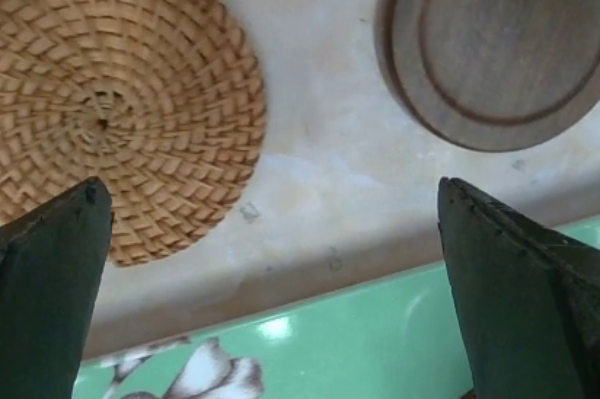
lateral correction for the green floral tray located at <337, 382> = Right.
side offset from the jaws to the dark brown wooden coaster located at <511, 22> = Right by 8.1 cm.
lateral correction for the woven coaster located at <93, 63> = Left.
range to the green floral tray = 22.5 cm.
